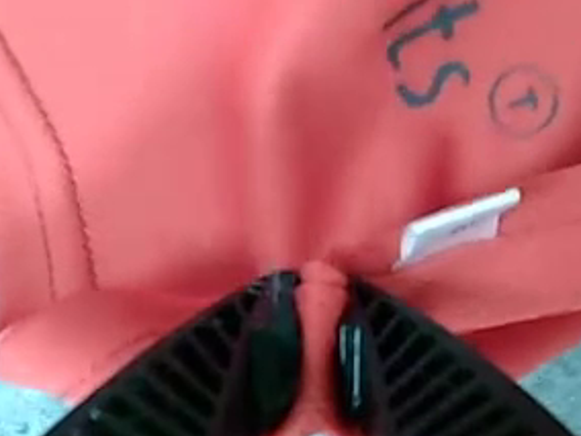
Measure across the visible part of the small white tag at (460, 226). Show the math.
True span ≈ 1.8 cm
Edges: (401, 245), (510, 210)
Span in the image = √((510 − 401)² + (245 − 210)²) = 114 px
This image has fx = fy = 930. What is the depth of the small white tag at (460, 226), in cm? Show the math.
Distance from the camera = focal length × true span ÷ span in the image = 930 × 1.8 ÷ 114 = 14.7 cm
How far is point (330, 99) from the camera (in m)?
0.148
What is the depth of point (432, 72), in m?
0.148
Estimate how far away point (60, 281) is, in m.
0.161
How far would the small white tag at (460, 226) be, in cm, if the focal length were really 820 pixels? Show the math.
Distance from the camera = focal length × true span ÷ span in the image = 820 × 1.8 ÷ 114 = 12.9 cm
